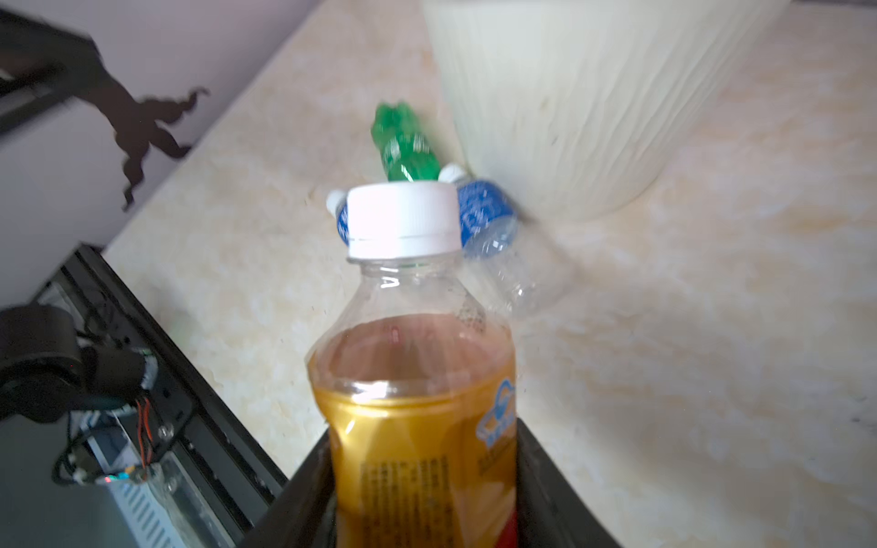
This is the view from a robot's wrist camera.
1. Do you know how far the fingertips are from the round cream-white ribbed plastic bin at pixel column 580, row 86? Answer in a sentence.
The round cream-white ribbed plastic bin at pixel column 580, row 86 lies roughly 18.6 cm from the fingertips.
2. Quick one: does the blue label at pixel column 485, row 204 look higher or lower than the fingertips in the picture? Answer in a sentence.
In the picture, the blue label at pixel column 485, row 204 appears higher than the fingertips.
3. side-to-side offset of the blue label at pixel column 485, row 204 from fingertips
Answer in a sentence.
The left-right offset of the blue label at pixel column 485, row 204 with respect to the end effector is 5.8 cm to the right.
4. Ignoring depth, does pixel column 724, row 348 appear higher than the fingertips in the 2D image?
Yep.
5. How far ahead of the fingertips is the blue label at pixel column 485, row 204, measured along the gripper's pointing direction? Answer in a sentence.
Depth-wise, along the approach, the blue label at pixel column 485, row 204 lies in front of the fingers by 20.8 cm.
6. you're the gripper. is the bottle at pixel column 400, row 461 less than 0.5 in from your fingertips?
Nope
